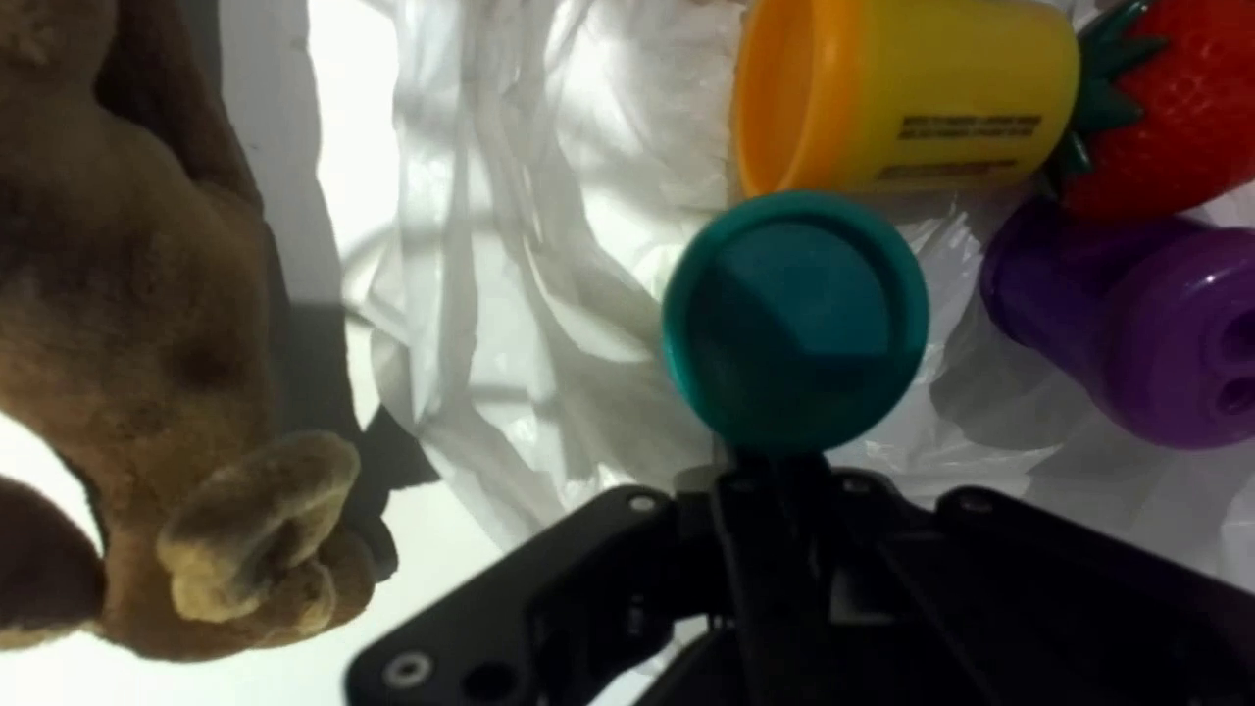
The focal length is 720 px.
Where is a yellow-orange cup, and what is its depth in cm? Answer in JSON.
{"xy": [941, 107], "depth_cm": 13.3}
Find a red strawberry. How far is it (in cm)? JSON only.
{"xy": [1166, 118], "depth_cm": 13.3}
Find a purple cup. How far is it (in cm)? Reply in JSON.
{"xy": [1136, 324], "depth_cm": 14.0}
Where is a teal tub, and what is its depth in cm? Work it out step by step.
Pixel: (794, 324)
Endpoints: (662, 324), (928, 324)
Span in the image = 928 - 662 = 266 px
Real span: about 4.8 cm
Depth = focal length * real span / span in the image = 720 * 4.8 / 266 = 13.0 cm
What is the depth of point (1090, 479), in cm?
21.7
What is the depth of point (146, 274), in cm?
13.3
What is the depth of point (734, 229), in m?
0.13
